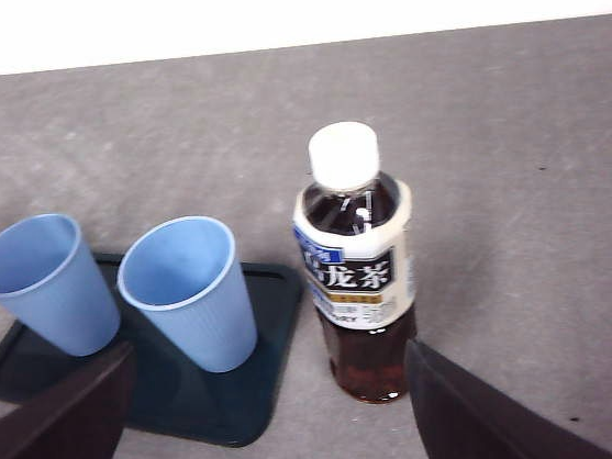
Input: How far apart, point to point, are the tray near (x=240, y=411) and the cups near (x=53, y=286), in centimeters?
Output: 16.2 centimeters.
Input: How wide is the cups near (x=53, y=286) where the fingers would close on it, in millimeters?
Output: 75 millimeters.
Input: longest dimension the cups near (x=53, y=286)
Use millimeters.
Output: 122 millimeters.
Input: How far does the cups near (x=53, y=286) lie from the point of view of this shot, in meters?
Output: 0.355 meters.
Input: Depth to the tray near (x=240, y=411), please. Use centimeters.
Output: 36.3 centimeters.
